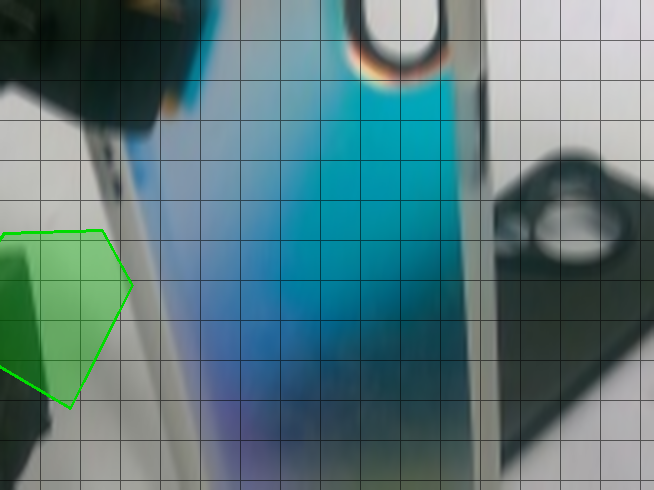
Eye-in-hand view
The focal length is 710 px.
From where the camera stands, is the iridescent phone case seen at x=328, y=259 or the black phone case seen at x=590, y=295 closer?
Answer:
iridescent phone case
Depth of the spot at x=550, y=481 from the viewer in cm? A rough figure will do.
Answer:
20
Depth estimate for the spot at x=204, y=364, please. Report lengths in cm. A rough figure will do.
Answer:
15
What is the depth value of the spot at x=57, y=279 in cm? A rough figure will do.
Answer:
32
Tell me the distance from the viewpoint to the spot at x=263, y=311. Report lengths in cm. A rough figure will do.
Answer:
14
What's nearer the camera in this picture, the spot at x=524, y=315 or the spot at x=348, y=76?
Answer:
spot at x=348, y=76
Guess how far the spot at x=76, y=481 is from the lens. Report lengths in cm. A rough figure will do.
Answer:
24
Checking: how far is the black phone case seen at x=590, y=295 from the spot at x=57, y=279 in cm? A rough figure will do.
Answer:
23
